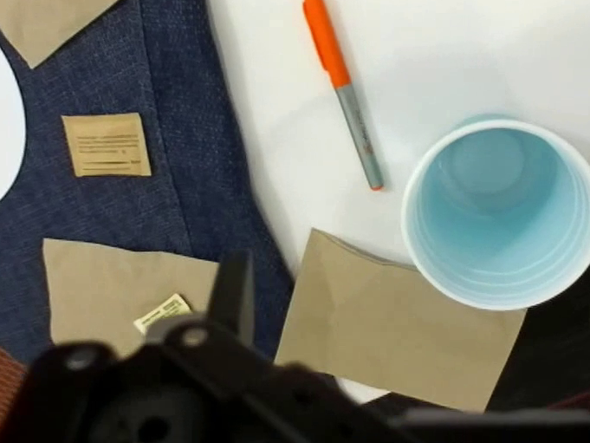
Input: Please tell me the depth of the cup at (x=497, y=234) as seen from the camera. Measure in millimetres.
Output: 391 mm
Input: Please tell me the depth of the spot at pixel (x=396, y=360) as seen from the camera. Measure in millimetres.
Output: 473 mm
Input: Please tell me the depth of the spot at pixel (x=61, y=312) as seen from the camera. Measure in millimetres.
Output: 538 mm
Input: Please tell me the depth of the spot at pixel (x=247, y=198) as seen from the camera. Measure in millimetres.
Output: 449 mm
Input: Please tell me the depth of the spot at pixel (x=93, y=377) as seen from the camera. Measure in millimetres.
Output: 103 mm
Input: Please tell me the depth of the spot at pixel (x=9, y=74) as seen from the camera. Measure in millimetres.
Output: 473 mm
